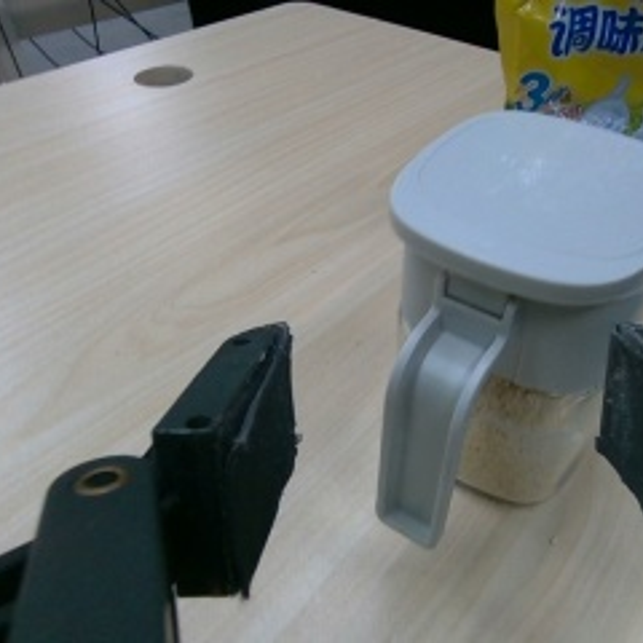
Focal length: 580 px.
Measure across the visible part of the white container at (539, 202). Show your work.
Physical size: about 14.0 cm
Edges: (402, 533), (570, 124)
Apparent size = sqrt((570 - 402)^2 + (533 - 124)^2) = 442 px
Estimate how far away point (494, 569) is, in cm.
19.7
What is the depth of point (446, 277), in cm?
14.5
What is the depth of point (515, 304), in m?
0.142
